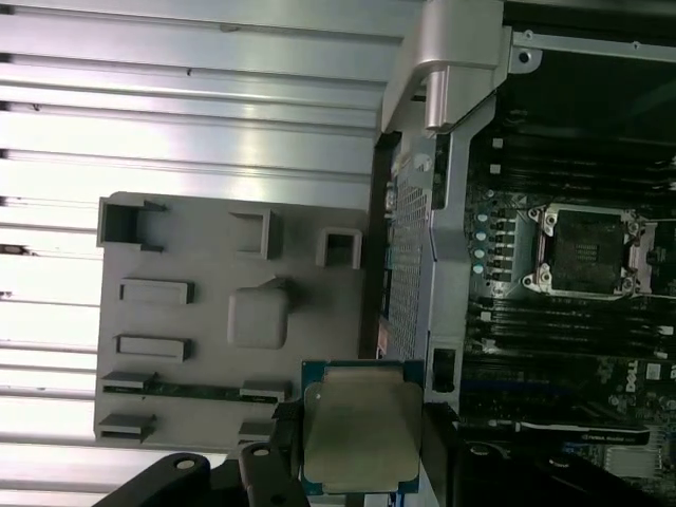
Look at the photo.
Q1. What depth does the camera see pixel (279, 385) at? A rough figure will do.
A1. 13 inches

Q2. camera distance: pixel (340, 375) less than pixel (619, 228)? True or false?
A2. true

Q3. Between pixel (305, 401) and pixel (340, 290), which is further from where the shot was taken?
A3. pixel (340, 290)

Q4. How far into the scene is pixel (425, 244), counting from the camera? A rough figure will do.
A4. 8 inches

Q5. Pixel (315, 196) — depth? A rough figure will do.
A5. 14 inches

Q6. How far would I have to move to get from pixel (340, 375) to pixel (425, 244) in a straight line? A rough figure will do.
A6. 3 inches

